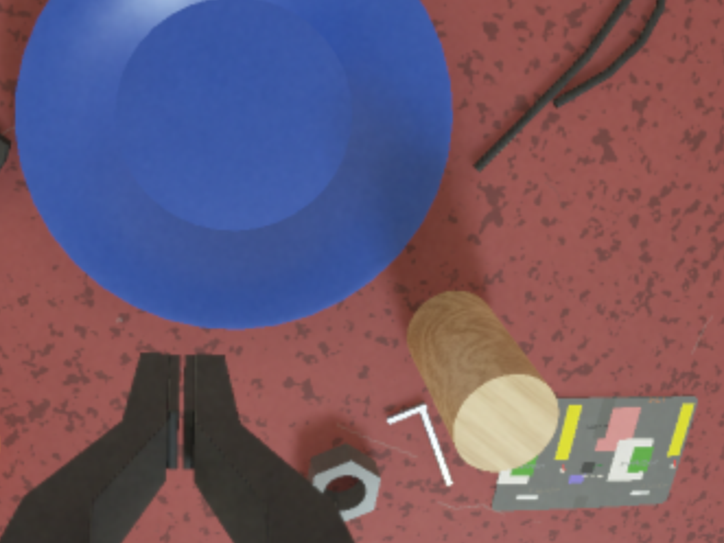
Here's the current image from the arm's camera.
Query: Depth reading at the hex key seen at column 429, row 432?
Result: Roughly 348mm from the viewpoint.
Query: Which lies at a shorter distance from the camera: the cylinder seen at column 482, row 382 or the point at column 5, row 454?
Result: Should be the cylinder seen at column 482, row 382.
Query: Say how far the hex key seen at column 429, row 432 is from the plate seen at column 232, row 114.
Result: Somewhere around 145mm.
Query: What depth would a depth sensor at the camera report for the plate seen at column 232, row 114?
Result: Somewhere near 291mm.
